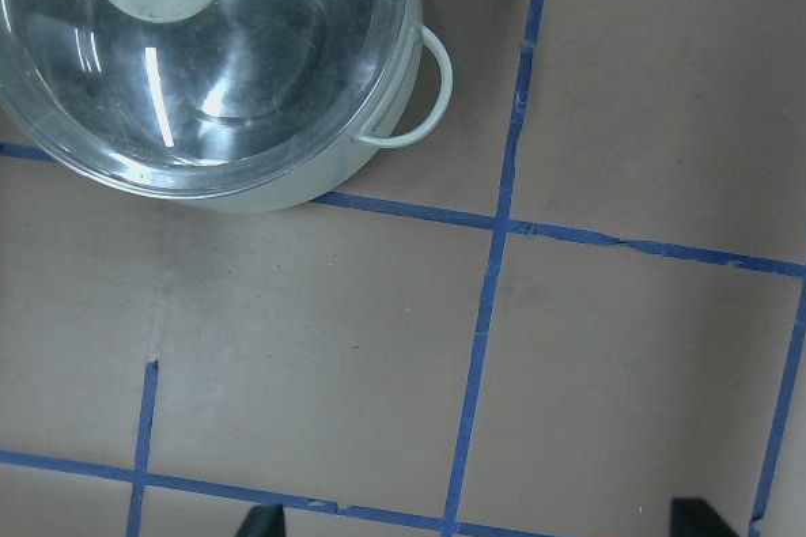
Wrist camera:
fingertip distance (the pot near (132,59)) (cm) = 34.9
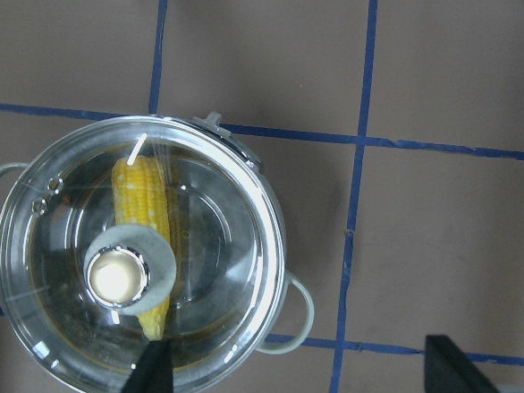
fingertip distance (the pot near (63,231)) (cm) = 29.8
